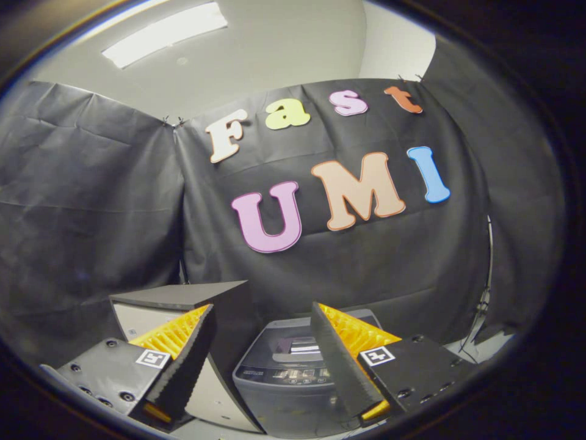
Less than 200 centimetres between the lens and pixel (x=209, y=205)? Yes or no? Yes.
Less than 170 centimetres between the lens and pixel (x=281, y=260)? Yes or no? Yes.
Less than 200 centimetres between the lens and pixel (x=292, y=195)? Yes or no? Yes.
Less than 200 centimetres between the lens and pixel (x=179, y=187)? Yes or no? Yes.
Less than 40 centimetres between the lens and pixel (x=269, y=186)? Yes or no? No.
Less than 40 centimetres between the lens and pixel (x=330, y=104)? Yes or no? No.
